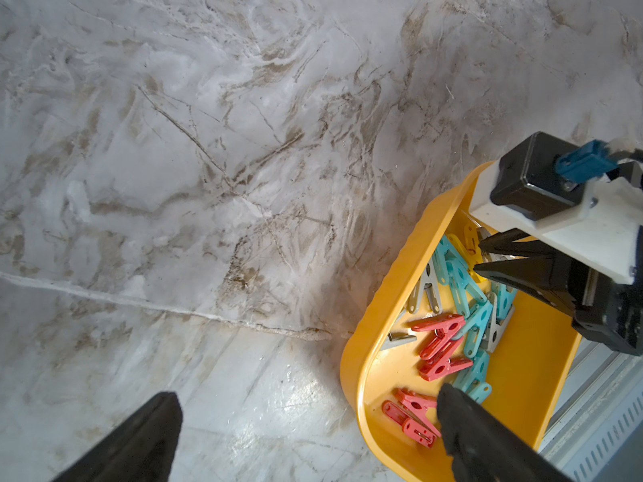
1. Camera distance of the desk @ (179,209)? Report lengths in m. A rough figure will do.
0.21 m
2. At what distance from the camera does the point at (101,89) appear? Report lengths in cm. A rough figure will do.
20 cm
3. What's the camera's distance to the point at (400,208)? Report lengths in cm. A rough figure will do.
27 cm
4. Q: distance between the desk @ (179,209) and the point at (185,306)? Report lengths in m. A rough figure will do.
0.07 m
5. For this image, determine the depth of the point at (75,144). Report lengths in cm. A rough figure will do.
19 cm
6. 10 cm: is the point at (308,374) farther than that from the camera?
yes
